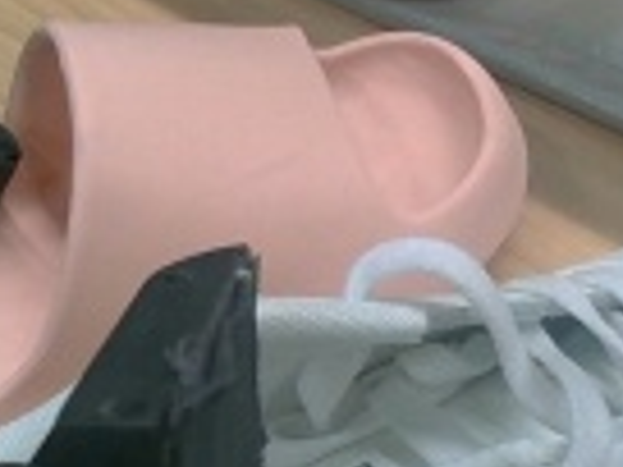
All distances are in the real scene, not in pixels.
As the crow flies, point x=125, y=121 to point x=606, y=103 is 17.4 cm.
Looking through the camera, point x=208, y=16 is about 41.4 cm away.
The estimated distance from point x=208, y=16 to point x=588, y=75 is 15.7 cm.
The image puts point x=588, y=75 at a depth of 35.2 cm.
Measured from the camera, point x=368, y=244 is 25.2 cm away.
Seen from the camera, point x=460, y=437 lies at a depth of 17.4 cm.
